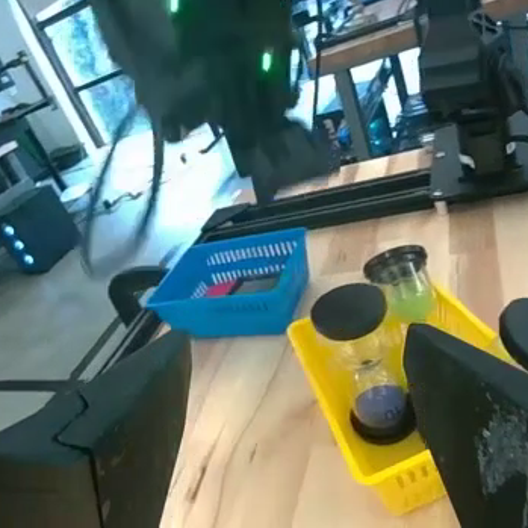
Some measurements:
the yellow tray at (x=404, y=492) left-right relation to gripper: right
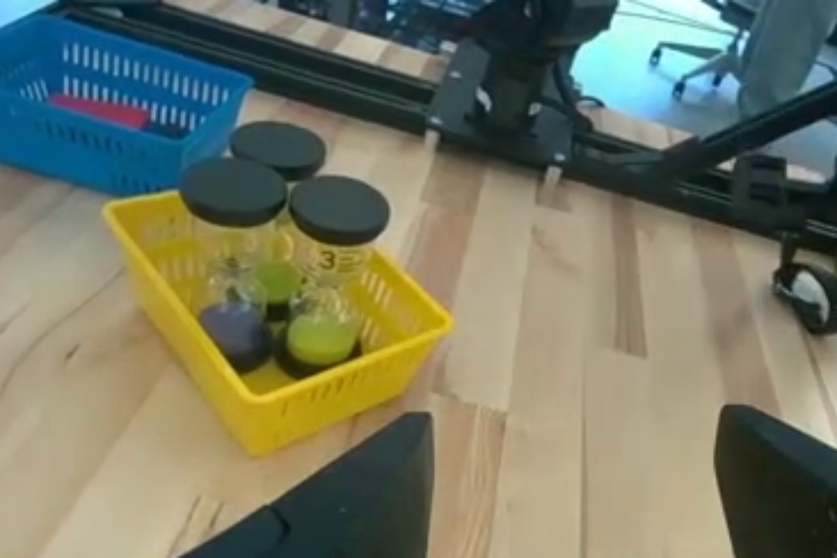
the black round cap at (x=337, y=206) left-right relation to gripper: left
